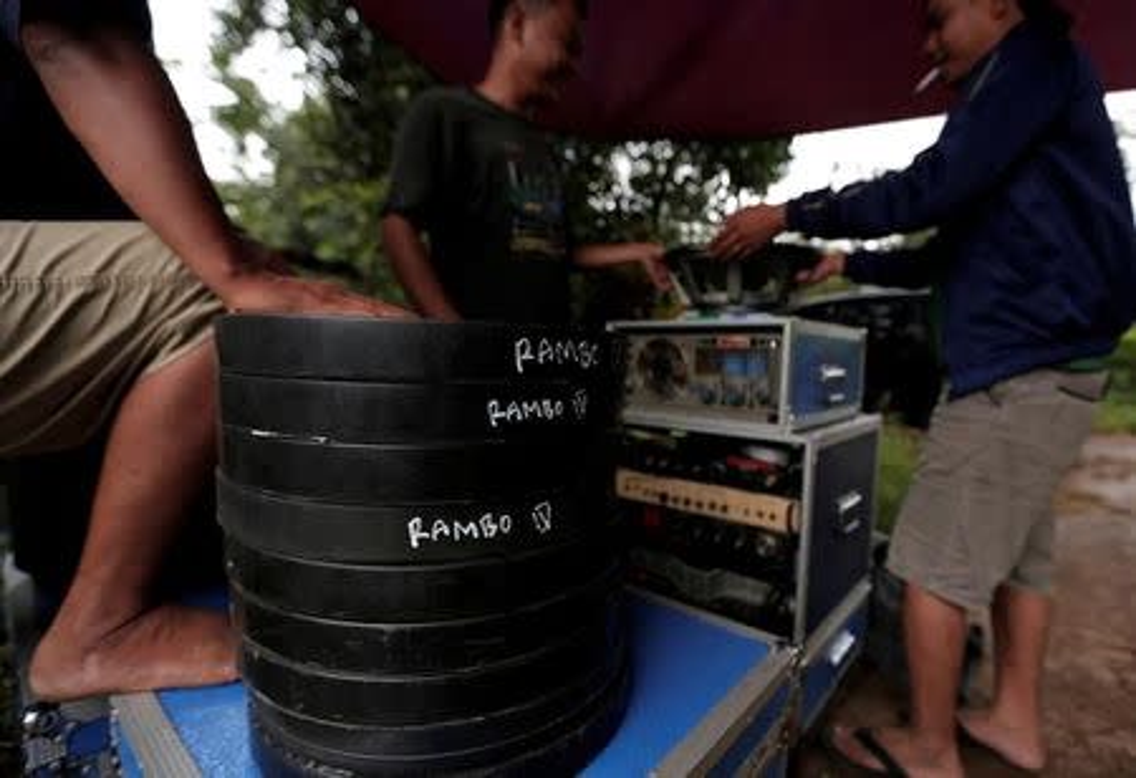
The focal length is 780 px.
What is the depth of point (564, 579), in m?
0.826
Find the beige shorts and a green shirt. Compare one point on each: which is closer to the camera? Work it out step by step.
Beige shorts: pixel (993, 486), depth ≈ 139.0 cm
Green shirt: pixel (483, 205), depth ≈ 172.5 cm
Compare the depths: 139.0 < 172.5
Closer to the camera: beige shorts
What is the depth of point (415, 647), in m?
0.762
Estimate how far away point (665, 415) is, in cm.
176.5
